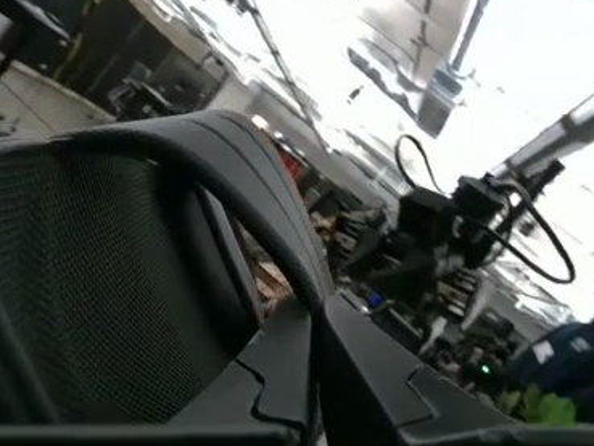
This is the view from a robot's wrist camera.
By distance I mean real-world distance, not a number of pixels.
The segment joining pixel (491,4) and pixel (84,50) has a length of 3.9 meters.
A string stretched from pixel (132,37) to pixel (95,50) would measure 0.4 meters.
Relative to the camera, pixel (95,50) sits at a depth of 5.2 meters.
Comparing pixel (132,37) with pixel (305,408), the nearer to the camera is pixel (305,408).
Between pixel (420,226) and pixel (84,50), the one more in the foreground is pixel (420,226).
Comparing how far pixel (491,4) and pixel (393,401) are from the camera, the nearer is pixel (393,401).
